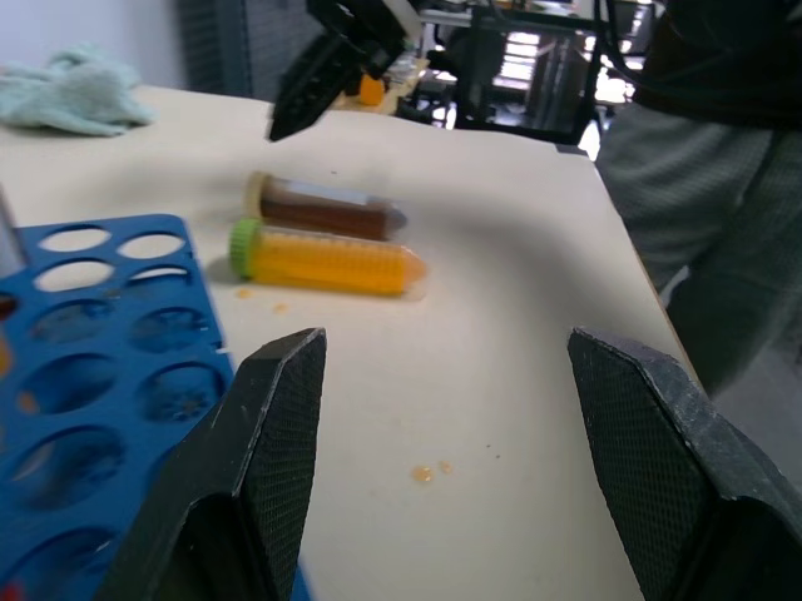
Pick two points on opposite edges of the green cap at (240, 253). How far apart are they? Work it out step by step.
True size: about 3.2 cm
Endpoints: (237, 274), (248, 218)
Size in the image = sqrt((248 - 237)^2 + (274 - 218)^2) = 57 px
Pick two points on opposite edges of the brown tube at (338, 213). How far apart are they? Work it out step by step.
True size: about 10.9 cm
Endpoints: (245, 194), (403, 226)
Size in the image = sqrt((403 - 245)^2 + (226 - 194)^2) = 161 px
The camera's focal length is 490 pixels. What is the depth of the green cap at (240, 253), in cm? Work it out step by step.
Distance from the camera = focal length * true size / size in the image = 490 * 3.2 / 57 = 27.5 cm
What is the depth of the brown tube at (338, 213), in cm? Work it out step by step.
Distance from the camera = focal length * true size / size in the image = 490 * 10.9 / 161 = 33.2 cm
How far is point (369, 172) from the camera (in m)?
0.45
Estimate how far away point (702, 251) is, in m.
0.65
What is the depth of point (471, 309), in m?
0.29
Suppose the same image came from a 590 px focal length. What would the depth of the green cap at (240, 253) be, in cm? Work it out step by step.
Distance from the camera = focal length * true size / size in the image = 590 * 3.2 / 57 = 33.1 cm
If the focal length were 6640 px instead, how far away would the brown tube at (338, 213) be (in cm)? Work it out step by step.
Distance from the camera = focal length * true size / size in the image = 6640 * 10.9 / 161 = 449.5 cm
